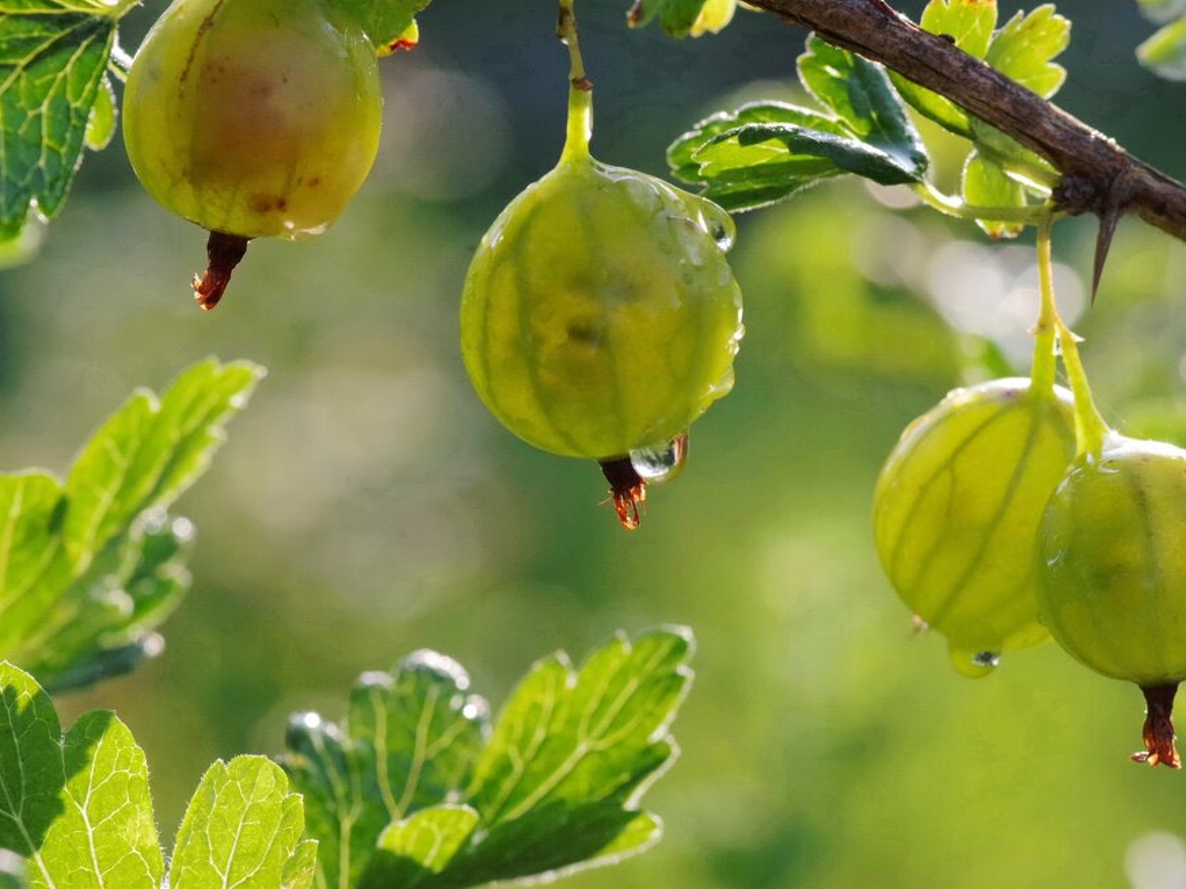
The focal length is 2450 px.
(1) Give the 3D distance separating the thorn on branch at (1101, 205) and the berry stem at (574, 75). Measure in cm. Tell me briefly.
Solution: Estimated: 3.7cm.
(2) In this picture, how far from the camera is the thorn on branch at (1101, 205)? Measure in cm. Tell me briefly.
Solution: The depth is 16.7cm.
(3) Along the viewing direction, how far away is the spot at (520, 307)? Measure in cm. Tell me briefly.
Solution: Depth: 15.4cm.
(4) How much distance separates the camera from the berry stem at (574, 75)? Measure in cm. Tell me briefly.
Solution: Around 16.3cm.
